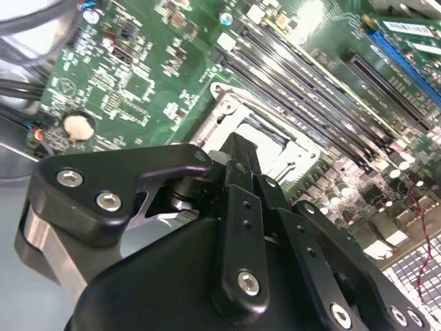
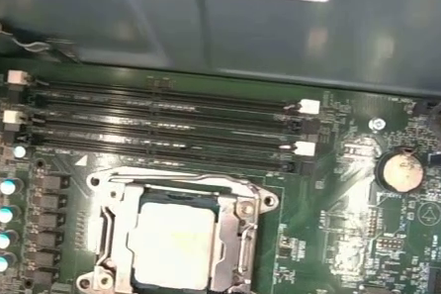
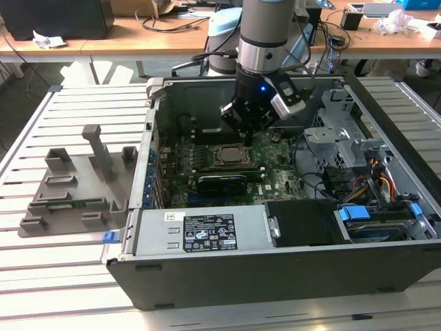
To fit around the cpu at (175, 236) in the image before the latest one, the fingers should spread 4.4 centimetres.
